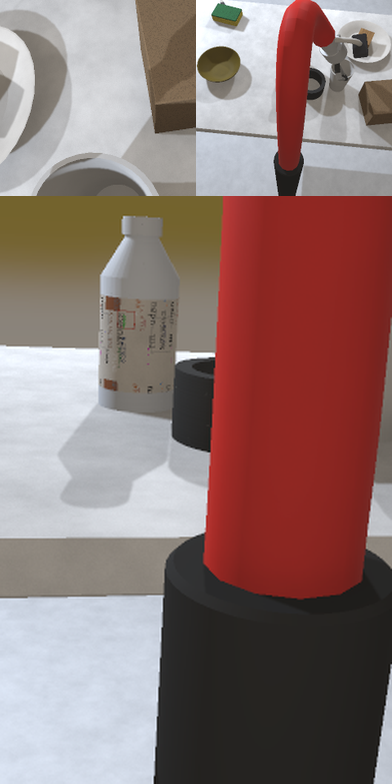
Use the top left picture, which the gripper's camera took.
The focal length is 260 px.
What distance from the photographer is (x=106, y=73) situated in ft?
0.913

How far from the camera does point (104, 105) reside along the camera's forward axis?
0.266 metres

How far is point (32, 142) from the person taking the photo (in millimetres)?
268

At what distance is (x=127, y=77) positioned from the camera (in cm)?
27.2

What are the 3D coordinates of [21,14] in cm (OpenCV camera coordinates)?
(-10.5, -11.4, 33.6)

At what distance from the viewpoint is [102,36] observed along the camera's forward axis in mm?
296

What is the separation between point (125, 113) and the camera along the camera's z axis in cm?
25.9

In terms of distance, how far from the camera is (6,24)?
0.336 metres

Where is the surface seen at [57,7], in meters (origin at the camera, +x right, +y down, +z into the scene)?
(-0.053, -0.118, 0.326)

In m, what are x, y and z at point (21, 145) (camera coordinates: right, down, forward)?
(-0.083, 0.050, 0.270)

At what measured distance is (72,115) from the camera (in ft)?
0.884

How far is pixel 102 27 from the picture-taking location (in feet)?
0.987
